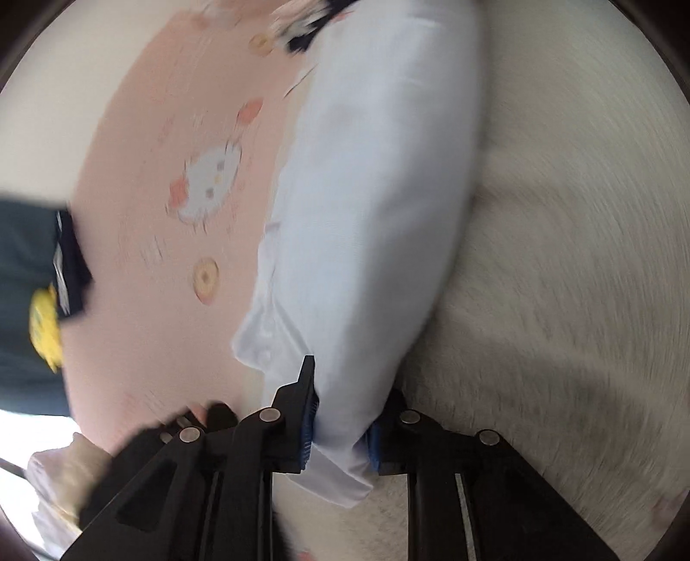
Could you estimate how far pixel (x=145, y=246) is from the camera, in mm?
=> 370 mm.
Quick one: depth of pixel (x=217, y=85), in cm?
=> 39.8 cm.
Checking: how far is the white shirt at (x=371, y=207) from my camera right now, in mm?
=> 84 mm.
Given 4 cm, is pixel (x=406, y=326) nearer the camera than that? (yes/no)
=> No.
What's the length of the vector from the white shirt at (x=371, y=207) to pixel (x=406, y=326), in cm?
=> 4.2 cm.
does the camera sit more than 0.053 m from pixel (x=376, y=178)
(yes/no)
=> Yes.
